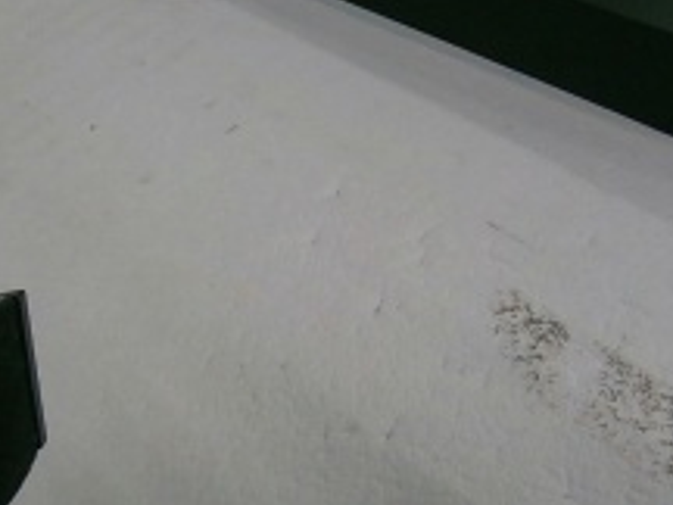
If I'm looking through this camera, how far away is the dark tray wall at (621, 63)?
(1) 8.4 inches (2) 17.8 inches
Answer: (1) 8.4 inches
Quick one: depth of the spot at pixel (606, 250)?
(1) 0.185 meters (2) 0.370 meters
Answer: (1) 0.185 meters
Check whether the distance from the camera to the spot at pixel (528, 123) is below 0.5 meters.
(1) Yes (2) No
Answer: (1) Yes
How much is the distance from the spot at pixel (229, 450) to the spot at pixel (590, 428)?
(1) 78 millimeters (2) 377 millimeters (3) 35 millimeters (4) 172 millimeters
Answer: (1) 78 millimeters
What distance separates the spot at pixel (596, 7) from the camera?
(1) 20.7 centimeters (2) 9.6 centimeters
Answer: (1) 20.7 centimeters
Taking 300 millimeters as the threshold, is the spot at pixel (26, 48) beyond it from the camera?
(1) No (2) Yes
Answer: (1) No
